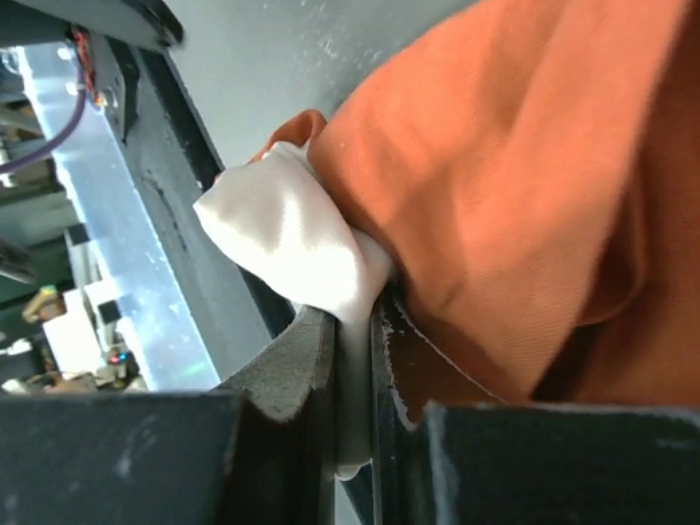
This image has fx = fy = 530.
Relative to the camera, the orange cloth seen at 576,156 sits at a depth of 7.1 cm.
The left/right gap between the gripper fingers and the orange cloth seen at 576,156 measures 3.1 cm right.
